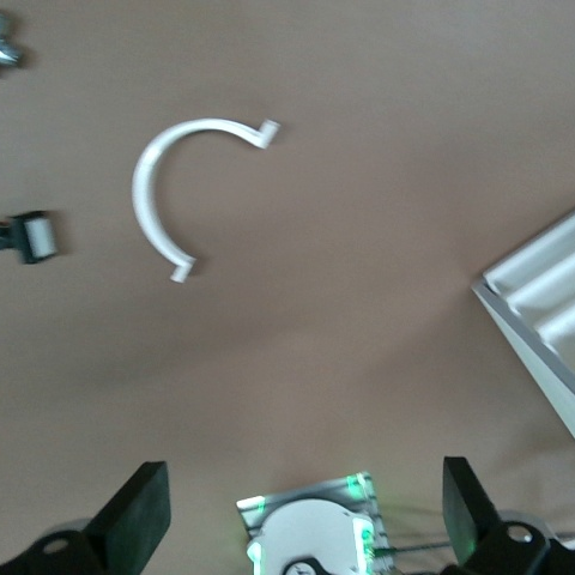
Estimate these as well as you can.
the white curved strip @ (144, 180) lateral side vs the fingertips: Left.
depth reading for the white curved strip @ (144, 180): 47.0 cm.
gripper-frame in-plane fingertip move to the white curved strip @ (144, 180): 18.7 cm to the left, 14.9 cm up.
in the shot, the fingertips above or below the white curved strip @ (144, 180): Below.
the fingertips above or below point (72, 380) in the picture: Below.
